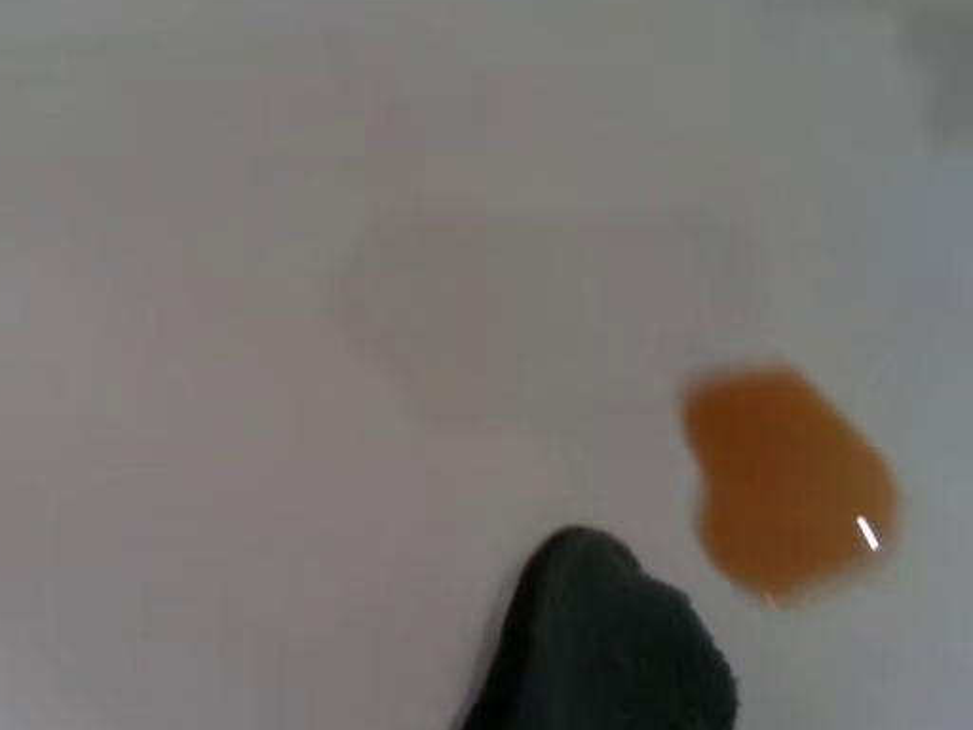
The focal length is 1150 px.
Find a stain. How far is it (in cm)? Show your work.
Location: (783, 472)
Edges: (702, 492), (888, 467)
Size in pixels = sqrt((888 - 702)^2 + (492 - 467)^2) = 188 px
Actual size: about 4.3 cm
Depth = focal length * actual size / size in pixels = 1150 * 4.3 / 188 = 26.3 cm
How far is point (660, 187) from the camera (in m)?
0.314
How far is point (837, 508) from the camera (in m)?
0.259
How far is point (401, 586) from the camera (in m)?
0.250
